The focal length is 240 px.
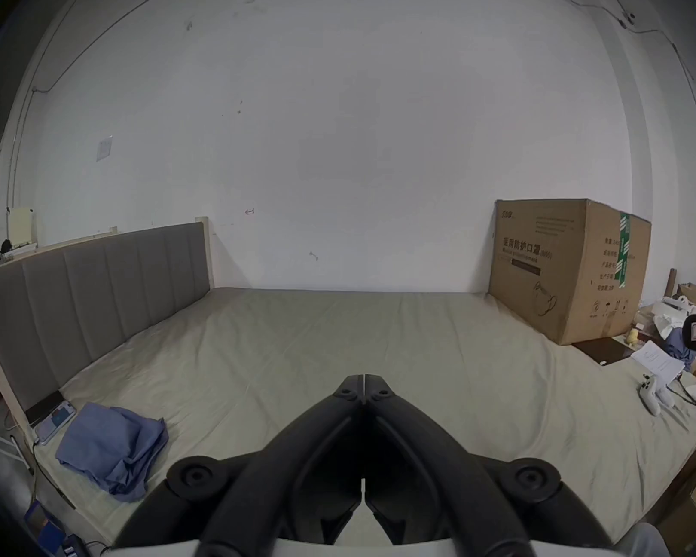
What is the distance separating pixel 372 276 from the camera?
1.189m

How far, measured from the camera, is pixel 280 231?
1.154 meters

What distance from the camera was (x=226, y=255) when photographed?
1.198 meters

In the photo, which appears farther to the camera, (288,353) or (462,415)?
(288,353)

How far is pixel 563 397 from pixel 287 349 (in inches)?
28.59

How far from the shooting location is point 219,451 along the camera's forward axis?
0.312 meters

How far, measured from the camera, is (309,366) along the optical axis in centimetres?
58.3

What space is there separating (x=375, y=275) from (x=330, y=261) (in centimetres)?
23.0

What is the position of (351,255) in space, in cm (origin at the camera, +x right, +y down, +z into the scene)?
(1.5, -11.2, 116.8)

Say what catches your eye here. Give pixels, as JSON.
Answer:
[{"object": "blue short-sleeved shirt", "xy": [112, 448]}, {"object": "grey headboard", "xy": [96, 286]}]

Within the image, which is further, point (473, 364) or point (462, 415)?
point (473, 364)

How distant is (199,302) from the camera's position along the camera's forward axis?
0.982m

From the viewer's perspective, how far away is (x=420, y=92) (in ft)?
3.037

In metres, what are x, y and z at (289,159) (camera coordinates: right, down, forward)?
(-0.287, -0.566, 1.059)

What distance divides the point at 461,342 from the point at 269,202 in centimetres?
102.5

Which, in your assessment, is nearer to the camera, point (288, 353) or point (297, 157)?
point (288, 353)

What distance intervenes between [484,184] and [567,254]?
60.5 centimetres

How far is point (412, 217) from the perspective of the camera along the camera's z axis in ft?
3.632
